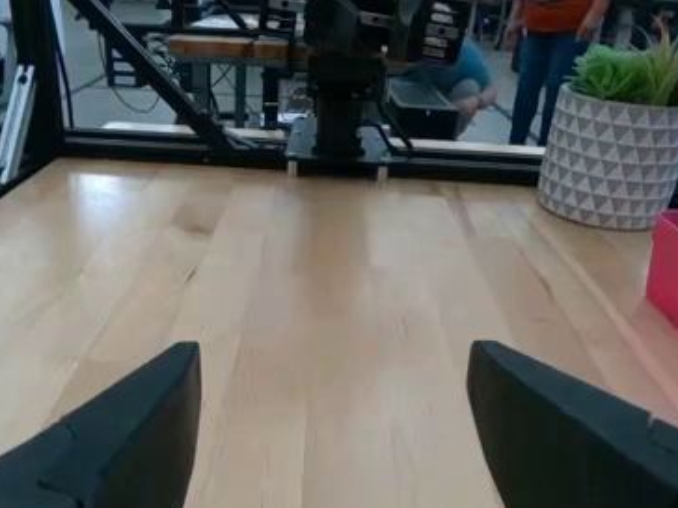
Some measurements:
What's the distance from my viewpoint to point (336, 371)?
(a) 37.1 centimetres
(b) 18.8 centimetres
(a) 37.1 centimetres
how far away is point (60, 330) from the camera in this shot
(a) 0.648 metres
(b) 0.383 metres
(b) 0.383 metres
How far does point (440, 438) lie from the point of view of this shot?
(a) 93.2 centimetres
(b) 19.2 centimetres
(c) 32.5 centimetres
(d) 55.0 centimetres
(c) 32.5 centimetres
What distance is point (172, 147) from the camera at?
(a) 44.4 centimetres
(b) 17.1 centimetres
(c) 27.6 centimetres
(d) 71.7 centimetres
(d) 71.7 centimetres
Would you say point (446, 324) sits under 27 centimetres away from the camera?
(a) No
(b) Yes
(a) No
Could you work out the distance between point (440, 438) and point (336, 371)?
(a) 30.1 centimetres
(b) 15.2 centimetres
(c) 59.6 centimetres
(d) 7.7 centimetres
(d) 7.7 centimetres
